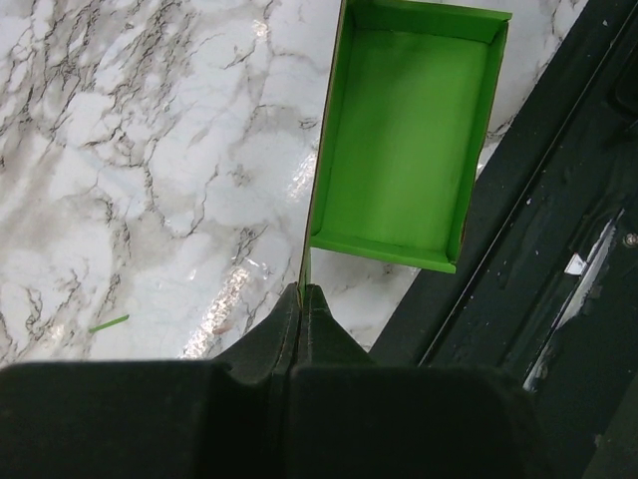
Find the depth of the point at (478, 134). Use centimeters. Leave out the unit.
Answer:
20.2
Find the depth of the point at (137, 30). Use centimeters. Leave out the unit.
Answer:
28.4
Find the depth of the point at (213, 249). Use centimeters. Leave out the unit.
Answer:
26.9
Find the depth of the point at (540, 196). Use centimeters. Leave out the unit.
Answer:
28.0
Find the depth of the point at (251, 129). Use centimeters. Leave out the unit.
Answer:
27.8
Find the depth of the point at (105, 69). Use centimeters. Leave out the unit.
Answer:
28.1
